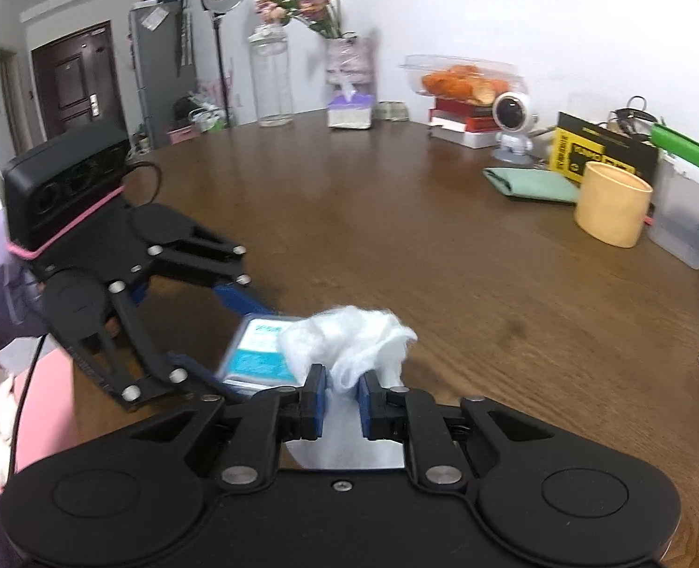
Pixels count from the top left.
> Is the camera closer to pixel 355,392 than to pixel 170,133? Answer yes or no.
Yes.
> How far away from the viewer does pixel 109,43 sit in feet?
From where the picture was taken, pixel 109,43 is about 8.3 feet away.
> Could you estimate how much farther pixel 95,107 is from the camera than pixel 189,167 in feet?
How much farther pixel 95,107 is than pixel 189,167 from the camera: 7.4 feet.
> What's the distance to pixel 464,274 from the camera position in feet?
The distance between the lens and pixel 464,274 is 0.9 feet.
